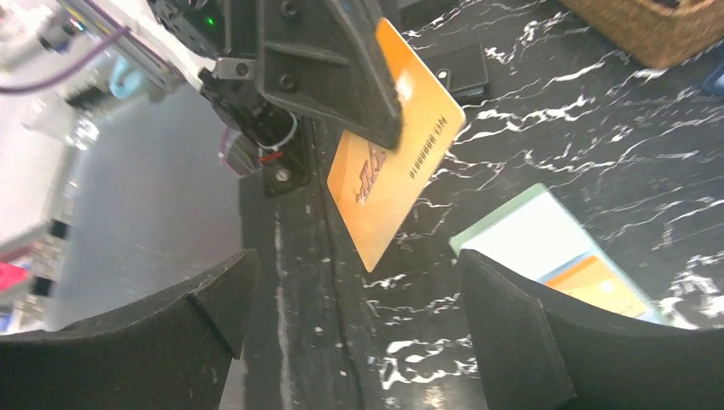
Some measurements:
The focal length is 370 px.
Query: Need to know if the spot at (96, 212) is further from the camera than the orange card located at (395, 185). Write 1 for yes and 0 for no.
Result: 1
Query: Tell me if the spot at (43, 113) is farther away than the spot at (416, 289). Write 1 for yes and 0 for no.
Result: 1
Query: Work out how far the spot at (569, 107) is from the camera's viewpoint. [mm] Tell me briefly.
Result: Roughly 389 mm.
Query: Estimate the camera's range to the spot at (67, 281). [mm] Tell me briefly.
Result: The spot at (67, 281) sits about 602 mm away.
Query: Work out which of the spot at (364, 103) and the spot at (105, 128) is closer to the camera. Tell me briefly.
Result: Looks like the spot at (364, 103).
